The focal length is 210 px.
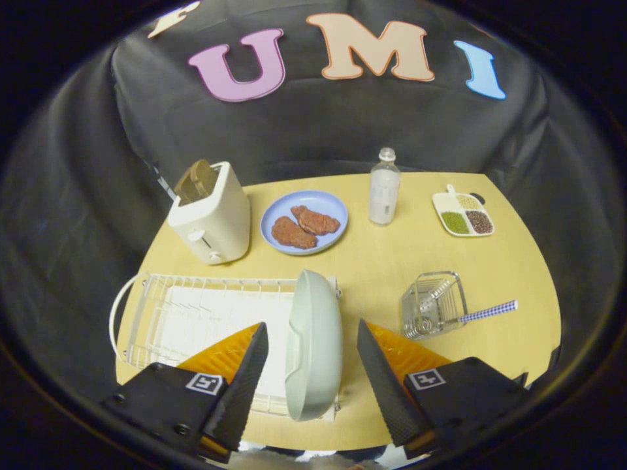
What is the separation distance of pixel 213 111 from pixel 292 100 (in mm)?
275

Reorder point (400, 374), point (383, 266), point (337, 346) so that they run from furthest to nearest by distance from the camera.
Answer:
point (383, 266) → point (337, 346) → point (400, 374)

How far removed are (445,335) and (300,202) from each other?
0.492 m

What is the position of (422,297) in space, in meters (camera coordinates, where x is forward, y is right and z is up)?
(0.330, 0.195, -0.127)

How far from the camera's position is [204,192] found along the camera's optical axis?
1.331ft

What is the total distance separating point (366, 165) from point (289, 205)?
370 mm

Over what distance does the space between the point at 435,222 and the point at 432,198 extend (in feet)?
0.358

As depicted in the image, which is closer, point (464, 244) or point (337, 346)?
point (337, 346)

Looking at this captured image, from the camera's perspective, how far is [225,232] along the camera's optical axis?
0.407 metres

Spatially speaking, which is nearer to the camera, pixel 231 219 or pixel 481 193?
pixel 231 219

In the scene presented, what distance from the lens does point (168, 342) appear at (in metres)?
0.333

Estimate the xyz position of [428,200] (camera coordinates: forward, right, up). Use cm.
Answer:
(52.4, 31.7, 11.2)

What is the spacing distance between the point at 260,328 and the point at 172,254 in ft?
1.823

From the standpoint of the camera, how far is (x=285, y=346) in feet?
1.044

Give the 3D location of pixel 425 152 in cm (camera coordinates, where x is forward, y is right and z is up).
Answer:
(63.2, 39.5, 34.1)

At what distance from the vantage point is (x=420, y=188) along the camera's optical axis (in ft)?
1.853

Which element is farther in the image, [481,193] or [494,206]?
[481,193]

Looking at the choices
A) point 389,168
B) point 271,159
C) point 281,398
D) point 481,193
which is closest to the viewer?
point 281,398

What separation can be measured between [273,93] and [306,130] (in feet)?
0.622

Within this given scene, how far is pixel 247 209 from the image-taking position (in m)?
0.541

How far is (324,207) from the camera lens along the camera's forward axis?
1.765 ft

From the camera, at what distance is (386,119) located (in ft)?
1.861

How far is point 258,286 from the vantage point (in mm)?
413
